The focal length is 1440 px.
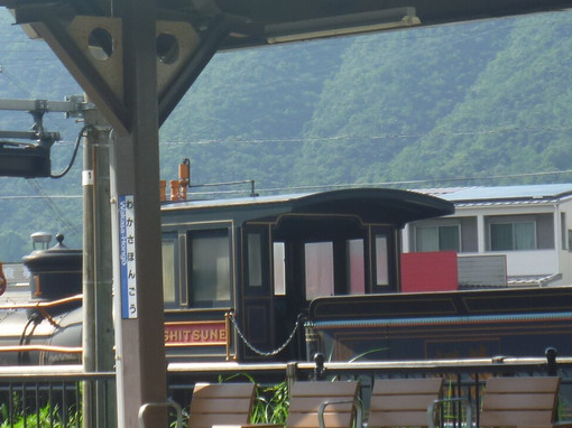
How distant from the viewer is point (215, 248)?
17.0 meters

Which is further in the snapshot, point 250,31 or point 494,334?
point 494,334

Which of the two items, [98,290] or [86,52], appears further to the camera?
[98,290]

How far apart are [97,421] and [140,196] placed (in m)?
3.24

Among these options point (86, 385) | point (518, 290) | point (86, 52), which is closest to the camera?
point (86, 52)

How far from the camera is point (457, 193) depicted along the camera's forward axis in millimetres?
51587

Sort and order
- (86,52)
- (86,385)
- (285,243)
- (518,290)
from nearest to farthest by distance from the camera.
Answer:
(86,52), (86,385), (518,290), (285,243)

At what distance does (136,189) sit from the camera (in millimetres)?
9247

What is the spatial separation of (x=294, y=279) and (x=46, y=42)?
853 centimetres

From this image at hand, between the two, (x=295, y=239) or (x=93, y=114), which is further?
(x=295, y=239)

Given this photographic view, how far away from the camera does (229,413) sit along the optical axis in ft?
31.1

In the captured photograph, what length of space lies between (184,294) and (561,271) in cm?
3303

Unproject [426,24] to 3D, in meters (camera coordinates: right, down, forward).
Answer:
(1.01, -1.36, 10.30)

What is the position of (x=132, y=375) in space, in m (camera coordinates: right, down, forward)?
(-0.97, 1.03, 9.27)

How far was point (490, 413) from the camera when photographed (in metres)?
8.48

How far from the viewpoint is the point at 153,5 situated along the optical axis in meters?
9.15

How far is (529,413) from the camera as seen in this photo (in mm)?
8330

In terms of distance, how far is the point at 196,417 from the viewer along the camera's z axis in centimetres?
963

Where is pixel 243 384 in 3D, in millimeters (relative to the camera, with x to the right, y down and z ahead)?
(-276, 1128, 9536)

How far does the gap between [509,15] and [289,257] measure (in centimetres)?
808

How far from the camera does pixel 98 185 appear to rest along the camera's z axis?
12639mm

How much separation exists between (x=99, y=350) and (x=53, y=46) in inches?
158

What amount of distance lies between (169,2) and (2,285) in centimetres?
1170
